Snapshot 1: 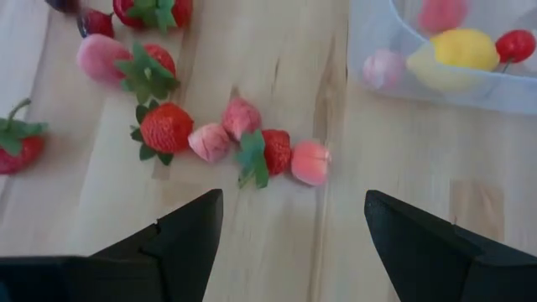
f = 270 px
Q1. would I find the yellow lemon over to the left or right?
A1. right

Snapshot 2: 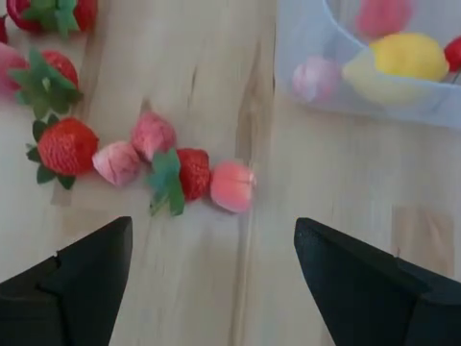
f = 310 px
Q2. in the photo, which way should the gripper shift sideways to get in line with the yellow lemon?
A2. right

